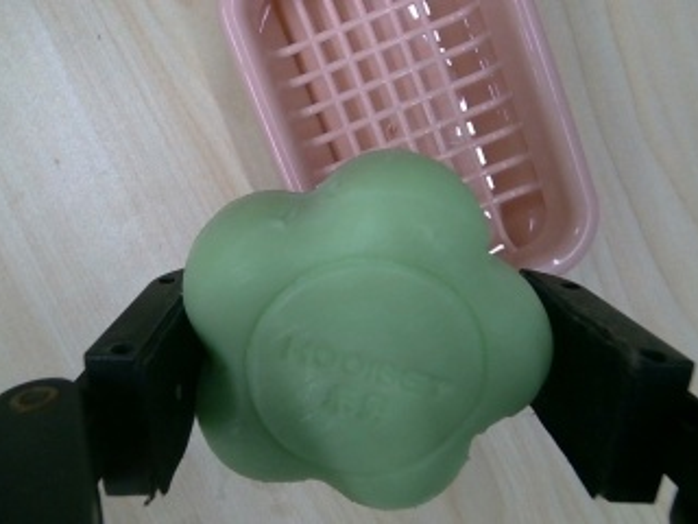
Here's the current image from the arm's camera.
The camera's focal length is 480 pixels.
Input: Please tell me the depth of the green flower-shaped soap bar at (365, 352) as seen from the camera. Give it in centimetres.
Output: 7.0 cm
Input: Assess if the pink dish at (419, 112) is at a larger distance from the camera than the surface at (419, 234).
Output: yes
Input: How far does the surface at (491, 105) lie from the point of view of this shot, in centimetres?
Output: 15.3 cm
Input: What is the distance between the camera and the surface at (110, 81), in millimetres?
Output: 159 mm
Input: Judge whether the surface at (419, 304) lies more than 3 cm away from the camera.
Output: yes
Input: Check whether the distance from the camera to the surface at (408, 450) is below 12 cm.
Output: yes
